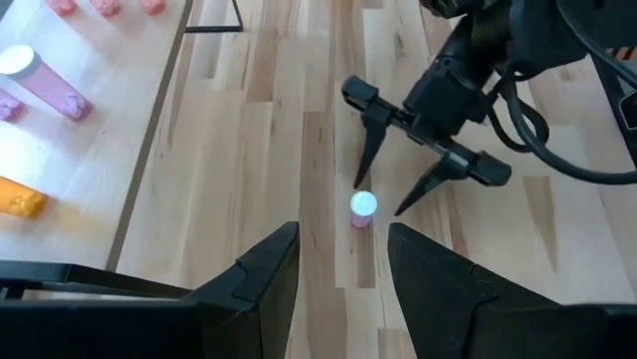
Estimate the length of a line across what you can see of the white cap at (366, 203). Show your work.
True size ≈ 2.6 cm
Opposite edges: (350, 203), (376, 203)
Size in the image = 376 − 350 = 26 px
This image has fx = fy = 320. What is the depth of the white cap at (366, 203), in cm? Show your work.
Distance = focal length × true size ÷ size in the image = 320 × 2.6 ÷ 26 = 32.0 cm
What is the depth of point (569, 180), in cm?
37.9
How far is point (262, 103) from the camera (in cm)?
44.9
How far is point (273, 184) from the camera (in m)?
0.402
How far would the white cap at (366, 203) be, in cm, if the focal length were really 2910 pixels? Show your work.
Distance = focal length × true size ÷ size in the image = 2910 × 2.6 ÷ 26 = 291.0 cm
